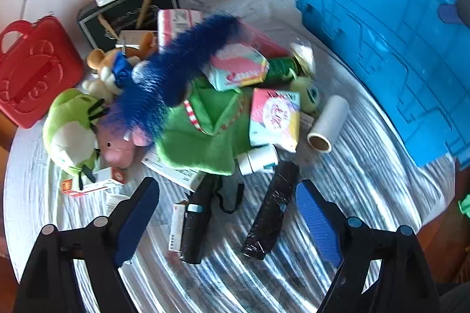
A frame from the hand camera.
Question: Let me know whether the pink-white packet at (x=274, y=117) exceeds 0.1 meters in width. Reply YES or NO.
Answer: NO.

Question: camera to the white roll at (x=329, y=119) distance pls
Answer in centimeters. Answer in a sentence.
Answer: In this image, the depth of the white roll at (x=329, y=119) is roughly 30.9 centimeters.

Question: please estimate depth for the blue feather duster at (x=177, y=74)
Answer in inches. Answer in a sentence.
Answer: The depth of the blue feather duster at (x=177, y=74) is 9.5 inches.

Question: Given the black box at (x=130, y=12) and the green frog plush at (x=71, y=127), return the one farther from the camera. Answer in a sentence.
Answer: Of the black box at (x=130, y=12) and the green frog plush at (x=71, y=127), the camera is farther from the black box.

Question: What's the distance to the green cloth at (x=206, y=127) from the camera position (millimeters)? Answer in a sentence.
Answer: The range from the camera to the green cloth at (x=206, y=127) is 284 millimeters.

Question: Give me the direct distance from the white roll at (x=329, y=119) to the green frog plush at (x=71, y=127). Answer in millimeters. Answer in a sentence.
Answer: Measured point to point, the white roll at (x=329, y=119) and the green frog plush at (x=71, y=127) are 408 millimeters apart.

